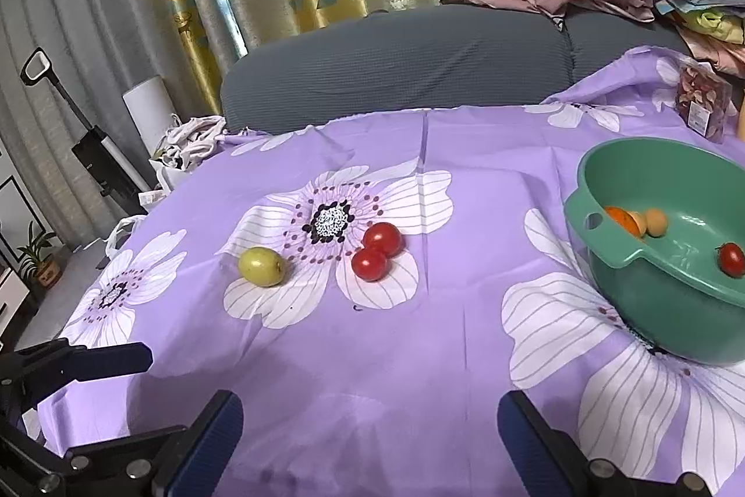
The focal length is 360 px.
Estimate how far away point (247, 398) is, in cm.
21.3
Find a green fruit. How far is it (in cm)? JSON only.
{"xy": [261, 265], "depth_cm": 29.9}
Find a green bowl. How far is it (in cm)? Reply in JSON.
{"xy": [668, 286], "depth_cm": 13.6}
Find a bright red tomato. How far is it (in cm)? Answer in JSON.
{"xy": [367, 263], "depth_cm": 27.8}
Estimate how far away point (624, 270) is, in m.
0.16
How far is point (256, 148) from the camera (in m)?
0.62
